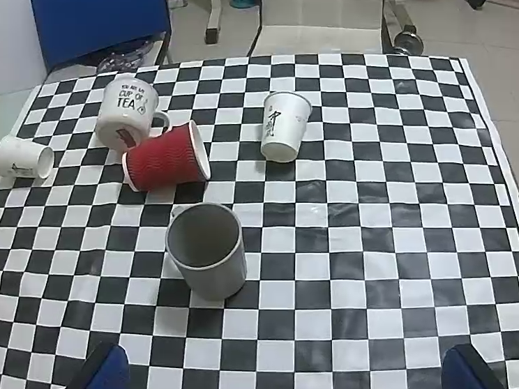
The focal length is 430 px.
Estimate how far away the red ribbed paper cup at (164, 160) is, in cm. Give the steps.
True span ≈ 7.7 cm
Endpoints: (159, 134), (170, 187)
Span in the image = √((170 − 159)² + (187 − 134)²) = 54 px
Depth = focal length × true span / span in the image = 430 × 7.7 / 54 = 61.3 cm
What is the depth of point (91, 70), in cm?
127.8
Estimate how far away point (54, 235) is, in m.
0.589
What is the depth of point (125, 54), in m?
1.305
